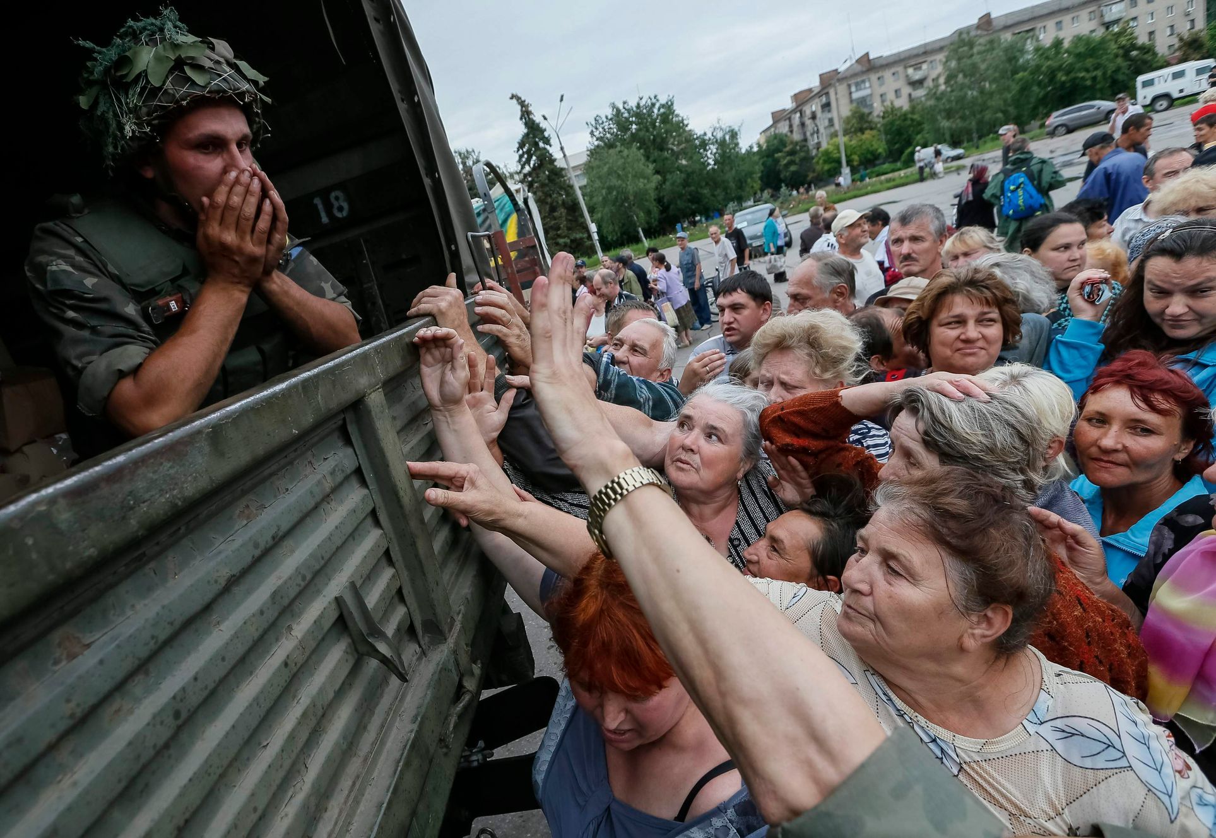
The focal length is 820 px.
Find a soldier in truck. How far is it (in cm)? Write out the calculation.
Position in the image: (175, 246)
Edges: (171, 420), (175, 12)
Size in the image = sqrt((175 - 171)**2 + (420 - 12)**2) = 408 px
Real size ~ 53.8 cm
Depth = focal length * real size / size in the image = 820 * 53.8 / 408 = 108.1 cm
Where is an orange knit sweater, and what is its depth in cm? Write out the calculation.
Position in the image: (1066, 608)
Edges: (775, 405), (1147, 678)
Size in the image = sqrt((1147 - 775)**2 + (678 - 405)**2) = 461 px
Real size ~ 63.4 cm
Depth = focal length * real size / size in the image = 820 * 63.4 / 461 = 112.8 cm
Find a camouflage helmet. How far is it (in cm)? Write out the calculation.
Position in the image: (158, 82)
Edges: (81, 99), (260, 73)
Size in the image = sqrt((260 - 81)**2 + (99 - 73)**2) = 181 px
Real size ~ 23.9 cm
Depth = focal length * real size / size in the image = 820 * 23.9 / 181 = 108.3 cm
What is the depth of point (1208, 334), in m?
1.66
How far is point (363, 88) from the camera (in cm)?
166.1
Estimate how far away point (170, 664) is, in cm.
63.6
